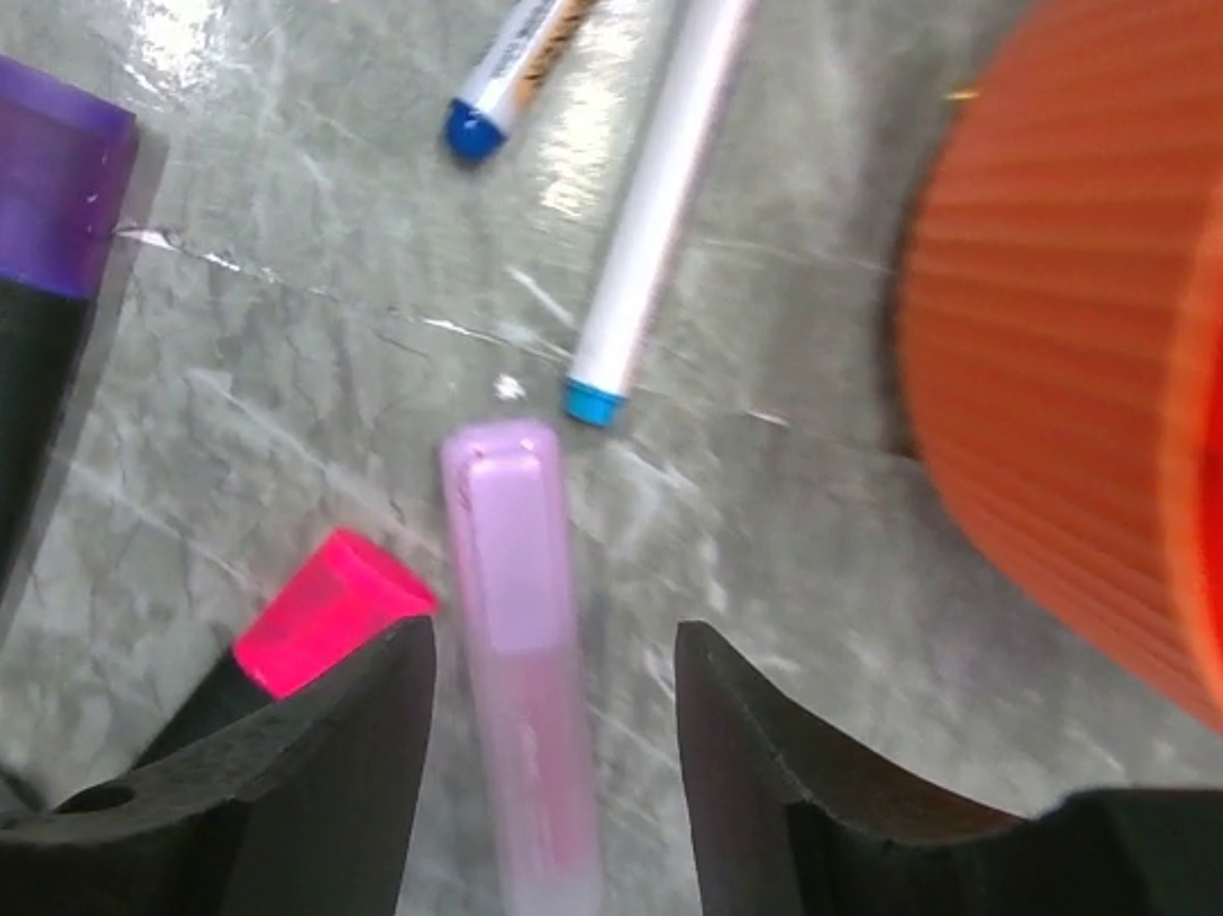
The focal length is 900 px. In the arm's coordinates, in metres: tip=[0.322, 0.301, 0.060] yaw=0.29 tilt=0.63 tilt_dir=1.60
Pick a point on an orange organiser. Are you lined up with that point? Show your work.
Orange organiser: pixel (1096, 312)
Where the gripper would land if it went straight down: (526, 579)
Error right in the image: about 0.065 m
Error up in the image: about 0.055 m
Image right, in the arm's axes = (cos(yaw), sin(yaw)) = (cos(0.29), sin(0.29)) = (0.958, 0.286)
Image up, in the arm's axes = (-sin(yaw), cos(yaw)) = (-0.286, 0.958)
Move = error right * image right + error up * image up = 0.065 * (0.958, 0.286) + 0.055 * (-0.286, 0.958) = (0.047, 0.071) m
Goal = tip + move = (0.322, 0.301) + (0.047, 0.071) = (0.369, 0.372) m
Length of the move = sqrt(0.047^2 + 0.071^2) = 0.085 m
Lined up (within 0.02 m)? 0.085 >= 0.02, so no
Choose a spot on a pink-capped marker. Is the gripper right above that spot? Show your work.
Pink-capped marker: pixel (501, 467)
Where the gripper would land if it went straight down: (526, 579)
Error right in the image: about -0.005 m
Error up in the image: about 0.025 m
Image right, in the arm's axes = (cos(yaw), sin(yaw)) = (cos(0.29), sin(0.29)) = (0.958, 0.286)
Image up, in the arm's axes = (-sin(yaw), cos(yaw)) = (-0.286, 0.958)
Move = error right * image right + error up * image up = -0.005 * (0.958, 0.286) + 0.025 * (-0.286, 0.958) = (-0.012, 0.023) m
Goal = tip + move = (0.322, 0.301) + (-0.012, 0.023) = (0.310, 0.324) m
Length of the move = sqrt((-0.012)^2 + 0.023^2) = 0.026 m
Lined up (within 0.02 m)? 0.026 >= 0.02, so no
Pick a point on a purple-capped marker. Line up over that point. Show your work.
Purple-capped marker: pixel (35, 153)
Where the gripper would land if it went straight down: (526, 579)
Error right in the image: about -0.079 m
Error up in the image: about 0.078 m
Image right, in the arm's axes = (cos(yaw), sin(yaw)) = (cos(0.29), sin(0.29)) = (0.958, 0.286)
Image up, in the arm's axes = (-sin(yaw), cos(yaw)) = (-0.286, 0.958)
Move = error right * image right + error up * image up = -0.079 * (0.958, 0.286) + 0.078 * (-0.286, 0.958) = (-0.098, 0.052) m
Goal = tip + move = (0.322, 0.301) + (-0.098, 0.052) = (0.224, 0.353) m
Length of the move = sqrt((-0.098)^2 + 0.052^2) = 0.111 m
Lined up already (within 0.02 m)? 0.111 >= 0.02, so no
